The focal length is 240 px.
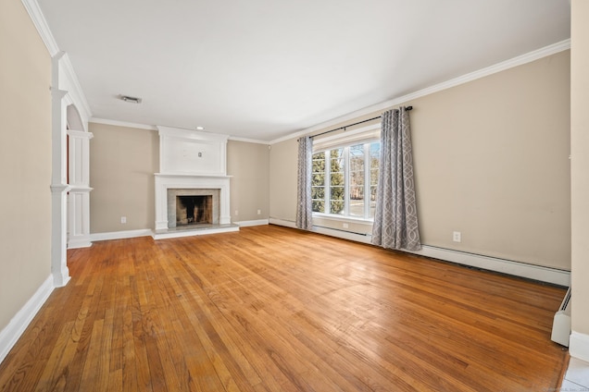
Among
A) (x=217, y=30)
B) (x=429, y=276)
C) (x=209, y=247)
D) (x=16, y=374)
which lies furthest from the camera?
(x=209, y=247)

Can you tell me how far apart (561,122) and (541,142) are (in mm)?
217

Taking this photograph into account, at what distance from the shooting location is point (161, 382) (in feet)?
3.77

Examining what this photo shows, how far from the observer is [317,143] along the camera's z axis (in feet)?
16.9

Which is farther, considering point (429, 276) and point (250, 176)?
point (250, 176)

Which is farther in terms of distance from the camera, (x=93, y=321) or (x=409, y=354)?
(x=93, y=321)

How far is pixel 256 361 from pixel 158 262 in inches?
95.3

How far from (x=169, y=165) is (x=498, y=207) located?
5642mm

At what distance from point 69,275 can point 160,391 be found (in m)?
2.37

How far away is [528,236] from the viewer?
8.08 ft

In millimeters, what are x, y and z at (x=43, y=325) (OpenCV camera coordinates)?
(-1736, 901, 1642)

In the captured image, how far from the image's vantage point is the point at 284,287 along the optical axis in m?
2.31

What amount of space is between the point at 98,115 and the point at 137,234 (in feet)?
7.66

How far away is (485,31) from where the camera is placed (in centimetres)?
204

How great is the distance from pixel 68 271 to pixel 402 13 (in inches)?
164

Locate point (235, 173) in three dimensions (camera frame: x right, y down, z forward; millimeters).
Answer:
(-1521, -585, 6124)

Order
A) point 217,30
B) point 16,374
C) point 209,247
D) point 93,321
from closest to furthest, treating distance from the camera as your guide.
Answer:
point 16,374 → point 93,321 → point 217,30 → point 209,247

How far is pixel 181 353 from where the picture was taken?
4.46ft

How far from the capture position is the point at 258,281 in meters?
2.46

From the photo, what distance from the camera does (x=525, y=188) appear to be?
2468 millimetres

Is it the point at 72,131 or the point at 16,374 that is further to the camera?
the point at 72,131

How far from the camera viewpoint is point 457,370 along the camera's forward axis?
1228mm

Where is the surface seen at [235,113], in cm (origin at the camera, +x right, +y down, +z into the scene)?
(-104, -146, 418)
